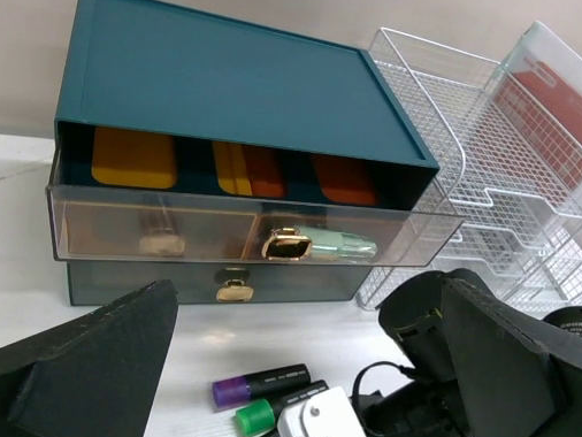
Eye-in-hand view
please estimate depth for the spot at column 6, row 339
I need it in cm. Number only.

42.9

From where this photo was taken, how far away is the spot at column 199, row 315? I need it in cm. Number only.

50.6

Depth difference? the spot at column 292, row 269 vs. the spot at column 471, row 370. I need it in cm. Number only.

38.8

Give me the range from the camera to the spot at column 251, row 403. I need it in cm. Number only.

44.8

